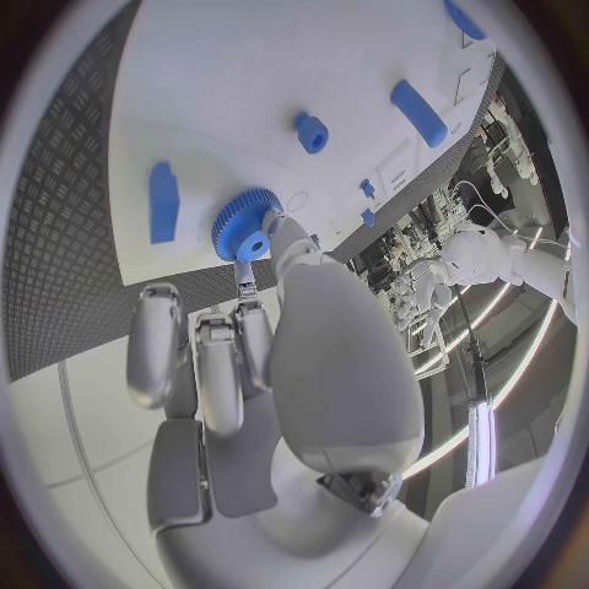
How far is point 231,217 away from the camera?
0.105m

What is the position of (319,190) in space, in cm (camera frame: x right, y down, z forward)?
(3.0, -8.3, 15.2)

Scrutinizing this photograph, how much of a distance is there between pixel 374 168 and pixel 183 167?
0.195 m

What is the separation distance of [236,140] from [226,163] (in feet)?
0.043

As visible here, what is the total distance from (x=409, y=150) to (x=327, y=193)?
124 mm

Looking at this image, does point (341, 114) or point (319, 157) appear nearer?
point (341, 114)

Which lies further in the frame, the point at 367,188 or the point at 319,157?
the point at 367,188

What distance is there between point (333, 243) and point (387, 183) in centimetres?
16.0

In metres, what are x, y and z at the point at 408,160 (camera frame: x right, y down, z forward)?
(0.163, -0.148, 0.165)

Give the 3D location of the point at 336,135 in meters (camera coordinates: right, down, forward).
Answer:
(0.034, -0.091, 0.095)

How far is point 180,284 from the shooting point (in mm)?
168

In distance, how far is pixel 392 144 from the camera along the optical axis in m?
0.130

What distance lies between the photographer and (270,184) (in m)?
0.114

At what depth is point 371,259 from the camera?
1.801 meters

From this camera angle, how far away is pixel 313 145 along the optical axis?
0.221ft

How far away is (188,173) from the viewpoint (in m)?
0.070

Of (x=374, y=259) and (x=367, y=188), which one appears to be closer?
(x=367, y=188)

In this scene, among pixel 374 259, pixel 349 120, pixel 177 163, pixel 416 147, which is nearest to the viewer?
pixel 177 163

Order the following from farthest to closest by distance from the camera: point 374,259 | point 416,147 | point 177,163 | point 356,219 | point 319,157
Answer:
point 374,259, point 356,219, point 416,147, point 319,157, point 177,163

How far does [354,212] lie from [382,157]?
4.24 inches

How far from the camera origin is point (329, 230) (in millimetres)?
263

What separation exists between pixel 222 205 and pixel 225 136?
0.147 feet

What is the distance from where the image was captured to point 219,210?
0.107m
